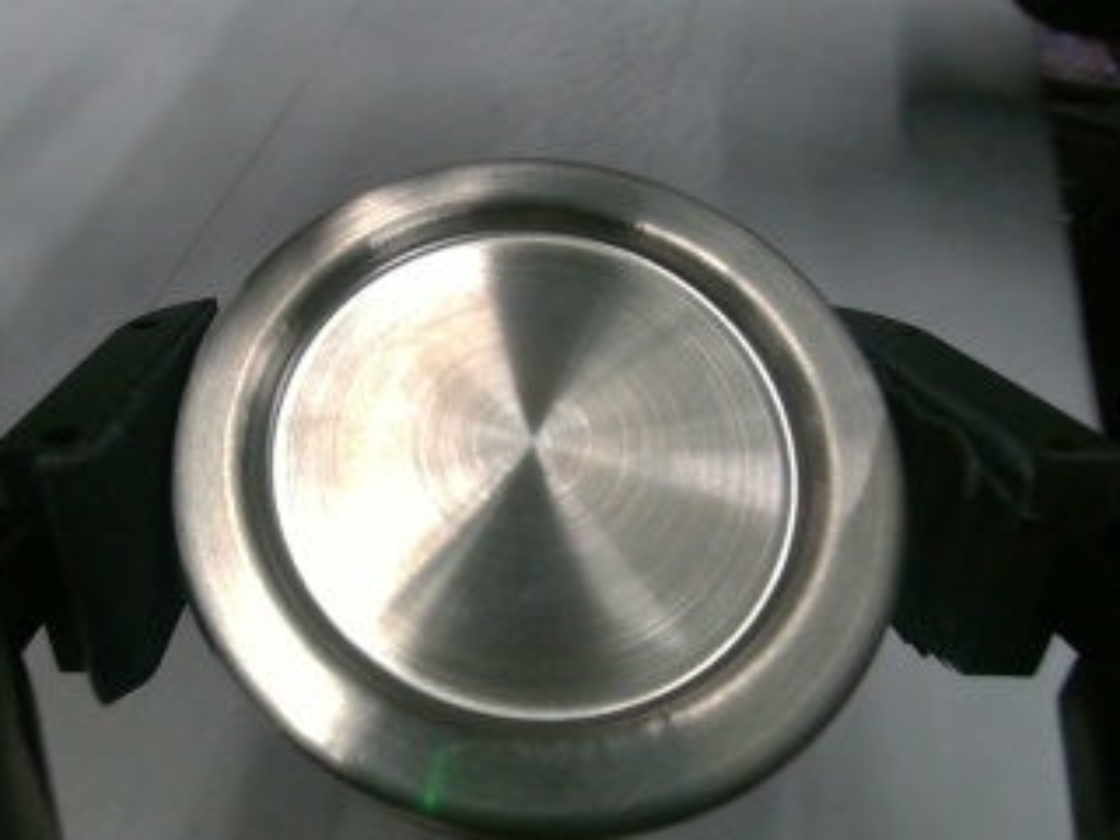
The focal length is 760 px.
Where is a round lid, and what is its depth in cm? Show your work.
Pixel: (540, 463)
Edges: (176, 497), (897, 497)
Size in the image = 897 - 176 = 721 px
Actual size ≈ 7.0 cm
Depth = focal length × actual size / size in the image = 760 × 7.0 / 721 = 7.4 cm
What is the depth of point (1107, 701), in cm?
6.4
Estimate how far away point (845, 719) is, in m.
0.13
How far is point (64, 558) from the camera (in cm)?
7.1
